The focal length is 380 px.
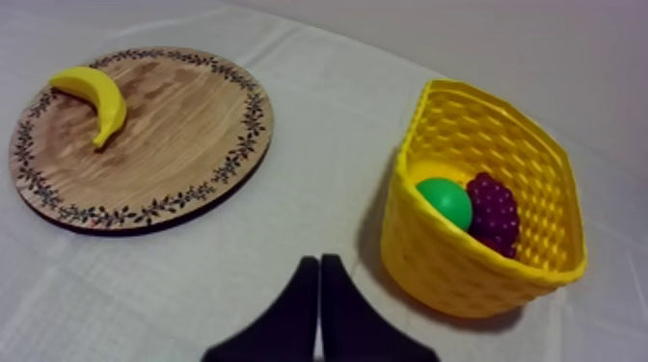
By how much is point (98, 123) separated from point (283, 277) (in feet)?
0.815

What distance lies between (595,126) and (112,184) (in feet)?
2.438

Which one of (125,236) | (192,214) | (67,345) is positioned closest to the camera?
(67,345)

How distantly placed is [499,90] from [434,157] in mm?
279

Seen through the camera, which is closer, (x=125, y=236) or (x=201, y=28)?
(x=125, y=236)

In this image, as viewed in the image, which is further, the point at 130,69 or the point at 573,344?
the point at 130,69

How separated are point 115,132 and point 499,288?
15.20 inches

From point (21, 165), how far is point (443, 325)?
427 mm

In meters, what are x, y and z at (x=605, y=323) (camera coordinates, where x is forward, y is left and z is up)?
(0.325, -0.310, -0.162)

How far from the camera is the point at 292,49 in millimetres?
541

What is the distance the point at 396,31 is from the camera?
591 mm

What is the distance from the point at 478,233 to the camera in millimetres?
334

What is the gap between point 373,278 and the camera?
309 mm

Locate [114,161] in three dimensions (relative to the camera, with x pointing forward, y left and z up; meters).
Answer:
(0.322, 0.216, 0.021)

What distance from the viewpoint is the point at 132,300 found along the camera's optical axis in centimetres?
24.0

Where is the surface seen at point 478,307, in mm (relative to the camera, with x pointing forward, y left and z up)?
(268, -114, -99)

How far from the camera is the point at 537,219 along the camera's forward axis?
1.133 ft

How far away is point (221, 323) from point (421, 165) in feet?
0.898

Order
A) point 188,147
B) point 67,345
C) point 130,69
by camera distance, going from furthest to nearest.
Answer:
point 130,69, point 188,147, point 67,345

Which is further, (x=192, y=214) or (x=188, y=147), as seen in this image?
(x=188, y=147)

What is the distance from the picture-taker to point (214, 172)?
0.332 meters

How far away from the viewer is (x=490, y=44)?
55.6cm

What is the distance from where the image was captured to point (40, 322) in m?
0.202
